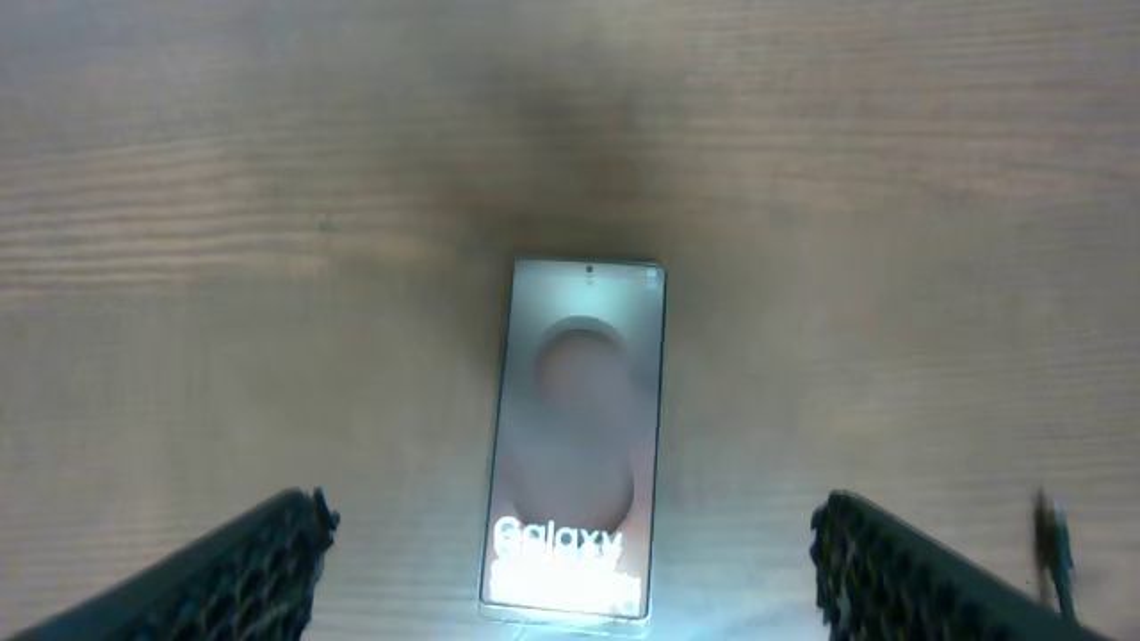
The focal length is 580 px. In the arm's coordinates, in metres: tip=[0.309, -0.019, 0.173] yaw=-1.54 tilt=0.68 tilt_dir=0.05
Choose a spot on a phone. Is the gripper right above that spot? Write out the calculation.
Phone: pixel (574, 428)
Spot straight below the gripper: (579, 478)
Gap right in the picture ≈ -0.002 m
Gap up in the picture ≈ 0.022 m
Picture right, in the arm's axes = (cos(yaw), sin(yaw)) = (cos(-1.54), sin(-1.54)) = (0.031, -1.000)
Picture up, in the arm's axes = (-sin(yaw), cos(yaw)) = (1.000, 0.031)
Move = gap right × picture right + gap up × picture up = -0.002 × (0.031, -1.000) + 0.022 × (1.000, 0.031) = (0.022, 0.003) m
Target = tip + move = (0.309, -0.019) + (0.022, 0.003) = (0.331, -0.016) m
Length of the move = √(0.022² + 0.003²) = 0.022 m
Lined up (within 0.02 m)? 0.022 ≥ 0.02, so no
